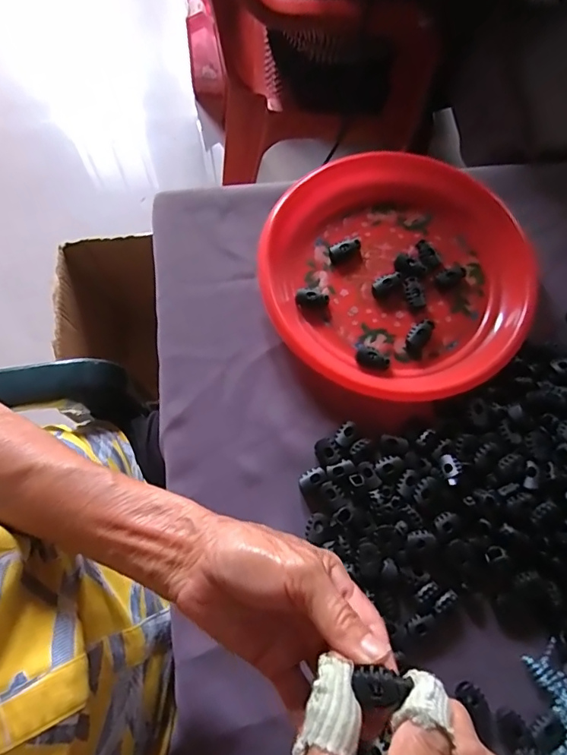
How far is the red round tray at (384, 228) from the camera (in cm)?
42.1
